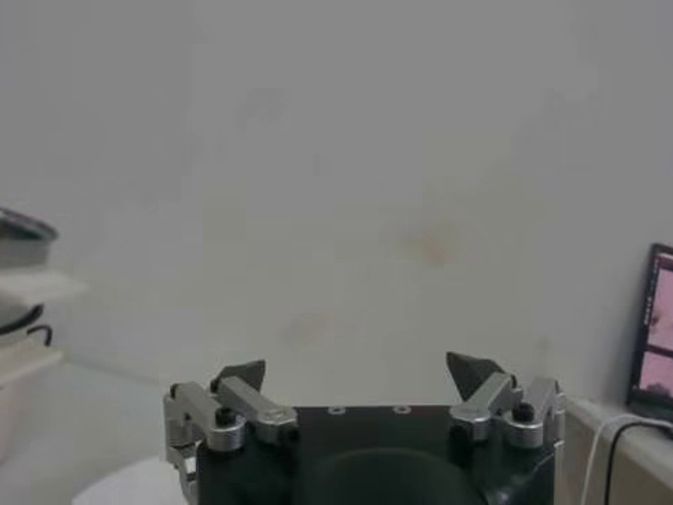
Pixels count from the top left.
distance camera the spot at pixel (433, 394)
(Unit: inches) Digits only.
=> 27
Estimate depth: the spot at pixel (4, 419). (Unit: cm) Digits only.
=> 40
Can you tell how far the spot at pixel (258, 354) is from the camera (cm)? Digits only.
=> 68
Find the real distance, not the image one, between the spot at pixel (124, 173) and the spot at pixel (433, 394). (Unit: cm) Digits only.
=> 58
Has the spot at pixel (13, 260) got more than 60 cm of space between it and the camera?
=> No
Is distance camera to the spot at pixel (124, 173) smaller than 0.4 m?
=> No
